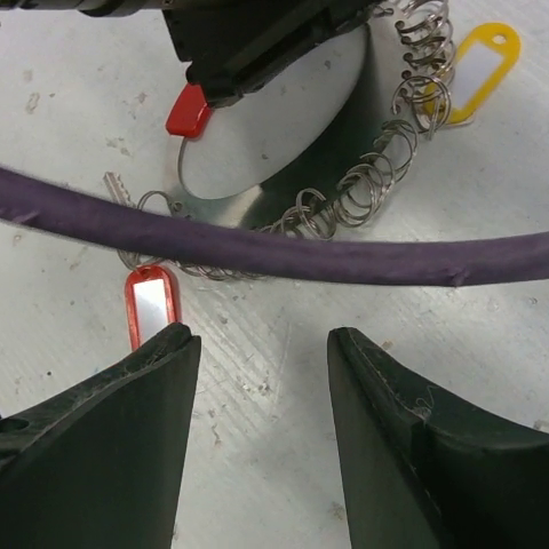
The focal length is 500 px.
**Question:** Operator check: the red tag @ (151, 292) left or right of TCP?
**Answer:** left

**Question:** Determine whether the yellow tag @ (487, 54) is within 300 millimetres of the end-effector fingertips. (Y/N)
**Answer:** Y

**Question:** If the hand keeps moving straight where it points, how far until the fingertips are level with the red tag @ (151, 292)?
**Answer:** roughly 2.2 inches

